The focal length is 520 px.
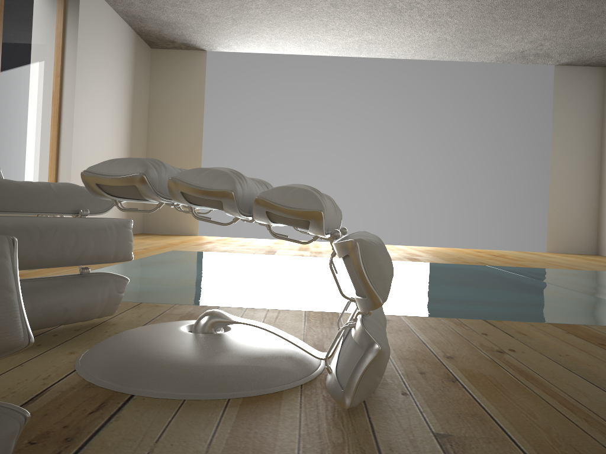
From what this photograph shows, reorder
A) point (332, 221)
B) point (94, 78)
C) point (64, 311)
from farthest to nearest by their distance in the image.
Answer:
1. point (94, 78)
2. point (64, 311)
3. point (332, 221)

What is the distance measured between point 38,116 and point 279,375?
168 inches

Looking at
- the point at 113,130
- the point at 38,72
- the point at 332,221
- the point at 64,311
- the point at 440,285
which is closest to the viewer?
the point at 332,221

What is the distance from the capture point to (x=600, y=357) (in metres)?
1.37

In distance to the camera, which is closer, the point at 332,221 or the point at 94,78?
the point at 332,221

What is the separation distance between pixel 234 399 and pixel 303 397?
13 cm

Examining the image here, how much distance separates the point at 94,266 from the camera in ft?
9.42

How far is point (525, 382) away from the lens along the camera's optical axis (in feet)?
3.68

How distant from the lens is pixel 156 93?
6.94 meters

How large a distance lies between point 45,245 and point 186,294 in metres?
0.88

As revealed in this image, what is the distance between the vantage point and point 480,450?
78 cm

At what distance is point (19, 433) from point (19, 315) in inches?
4.7

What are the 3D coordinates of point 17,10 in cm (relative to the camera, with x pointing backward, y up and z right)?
(-411, 157, -224)

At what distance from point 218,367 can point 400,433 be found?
1.19 ft

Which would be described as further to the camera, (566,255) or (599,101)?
(599,101)

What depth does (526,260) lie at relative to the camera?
5.01 metres

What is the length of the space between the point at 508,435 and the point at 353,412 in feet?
0.82

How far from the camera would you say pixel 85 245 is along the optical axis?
1349mm

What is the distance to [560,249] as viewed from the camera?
6.82m

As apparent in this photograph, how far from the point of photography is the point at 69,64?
4.83 m

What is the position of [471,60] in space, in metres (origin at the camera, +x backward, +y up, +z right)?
(-6.79, 1.96, 2.18)

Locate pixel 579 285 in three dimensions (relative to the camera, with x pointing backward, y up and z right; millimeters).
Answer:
(-3055, -435, 1608)

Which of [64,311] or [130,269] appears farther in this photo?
[130,269]
